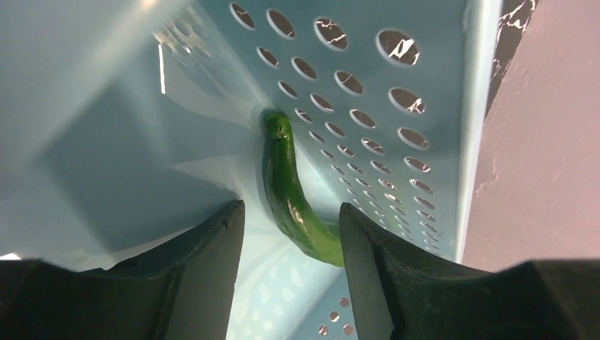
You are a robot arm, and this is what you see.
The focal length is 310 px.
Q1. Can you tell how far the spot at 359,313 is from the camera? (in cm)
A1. 10.5

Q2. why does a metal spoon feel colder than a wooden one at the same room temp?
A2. Metal conducts heat away from your hand faster than wood does.

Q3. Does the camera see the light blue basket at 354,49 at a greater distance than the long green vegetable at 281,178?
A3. Nope

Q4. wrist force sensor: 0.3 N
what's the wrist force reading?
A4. The wrist force sensor reads 0.3 N.

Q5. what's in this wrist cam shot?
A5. Two black gripper fingers are reaching over a curved, dark green vegetable-like item in a light blue basket with holes in its sides, with a pinkish surface outside it.

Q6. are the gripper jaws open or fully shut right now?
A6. open

